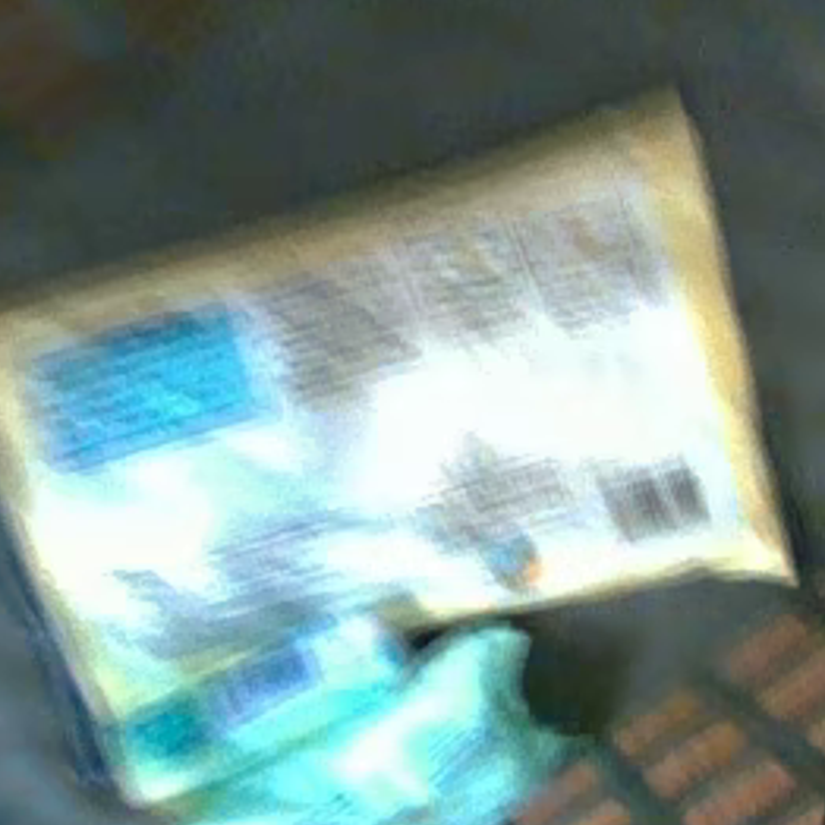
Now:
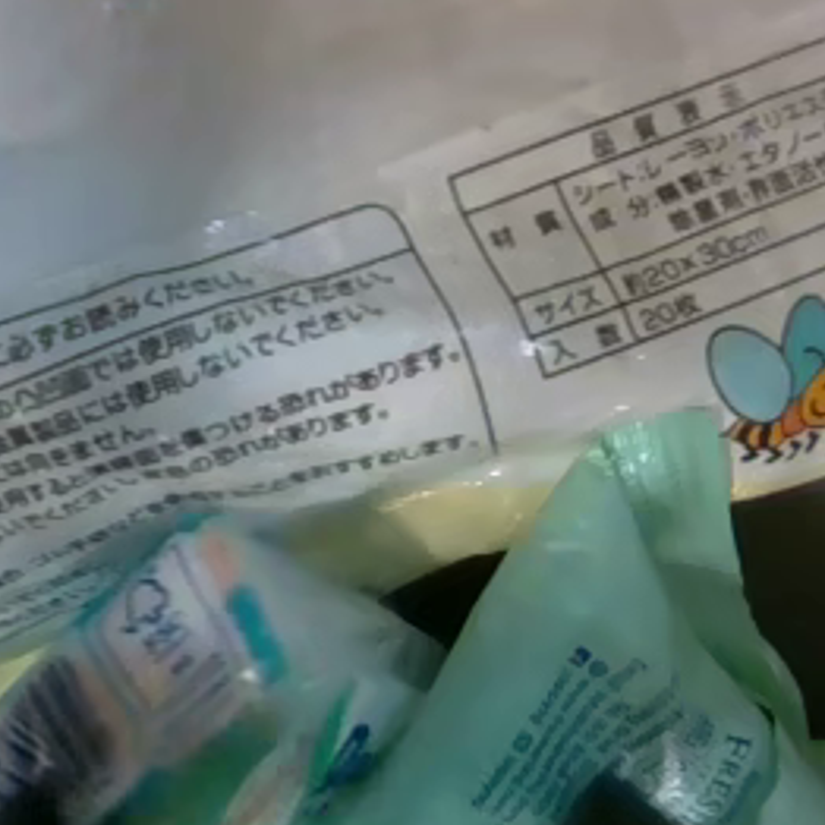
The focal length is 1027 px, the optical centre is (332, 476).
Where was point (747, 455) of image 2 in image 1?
[503, 588]
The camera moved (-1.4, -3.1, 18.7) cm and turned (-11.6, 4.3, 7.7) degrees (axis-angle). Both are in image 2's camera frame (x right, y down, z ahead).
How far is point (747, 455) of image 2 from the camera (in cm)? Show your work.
Same point in image 1: (503, 588)
Lens distortion: small
Corrected for the turn = (503, 588) rotated by (11.6, -4.3, -7.7) degrees = (424, 361)
Disparity in x = 424 - 747 = -323 px
Pixels from centre = 424 - 332 = 92 px
Depth = (focal length * move right - pixels from centre * move ahead) / disparity = (1027 * (-1.4) - 92 * 18.7) / (-323) = (-1437.8 - 1720.4) / (-323) = -3158.2 / (-323) = 9.8 cm
